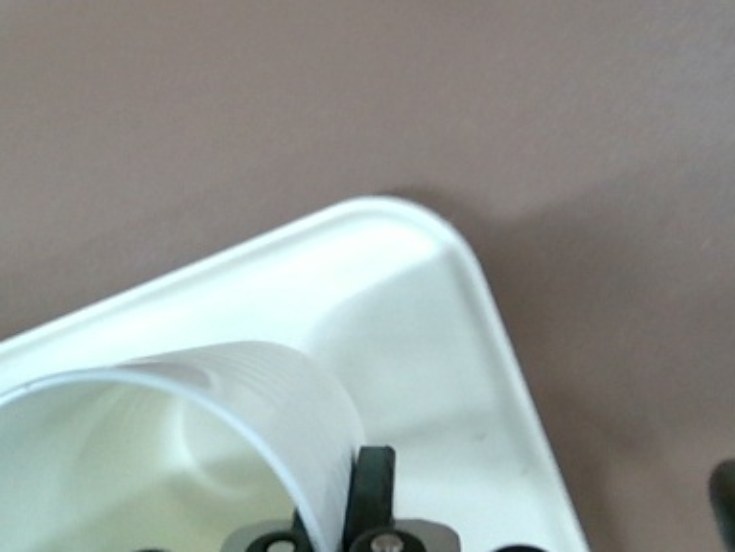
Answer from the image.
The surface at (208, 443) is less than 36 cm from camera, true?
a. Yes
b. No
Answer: a
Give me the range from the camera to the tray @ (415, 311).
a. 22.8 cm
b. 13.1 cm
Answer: a
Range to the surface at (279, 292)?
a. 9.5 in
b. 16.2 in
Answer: a
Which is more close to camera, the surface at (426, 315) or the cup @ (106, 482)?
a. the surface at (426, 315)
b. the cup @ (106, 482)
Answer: b
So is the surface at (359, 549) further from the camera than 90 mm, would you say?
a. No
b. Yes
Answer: b
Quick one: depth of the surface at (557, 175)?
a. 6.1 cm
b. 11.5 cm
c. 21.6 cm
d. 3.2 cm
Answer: c
